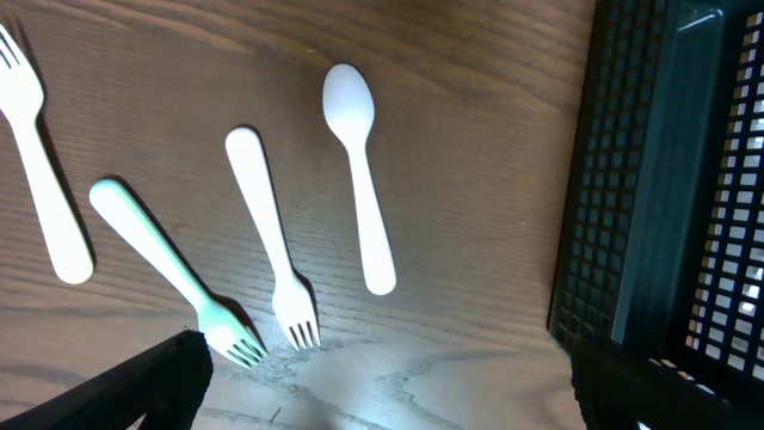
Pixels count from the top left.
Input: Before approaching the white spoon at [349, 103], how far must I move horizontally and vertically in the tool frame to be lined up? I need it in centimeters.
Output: Left 2.4 cm, up 2.6 cm.
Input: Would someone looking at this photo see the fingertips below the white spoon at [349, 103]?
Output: Yes.
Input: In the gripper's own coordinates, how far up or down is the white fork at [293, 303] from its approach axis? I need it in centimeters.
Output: Down 10.3 cm.
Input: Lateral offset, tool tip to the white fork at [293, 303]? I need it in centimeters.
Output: Left 6.4 cm.
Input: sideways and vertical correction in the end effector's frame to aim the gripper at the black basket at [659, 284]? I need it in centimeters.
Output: Right 21.5 cm, down 10.9 cm.
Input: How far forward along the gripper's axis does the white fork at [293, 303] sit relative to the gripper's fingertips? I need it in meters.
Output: 0.146 m.
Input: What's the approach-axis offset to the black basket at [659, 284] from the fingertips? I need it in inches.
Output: 7.0 in.
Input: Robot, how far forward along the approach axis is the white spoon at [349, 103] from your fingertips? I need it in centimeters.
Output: 19.6 cm.
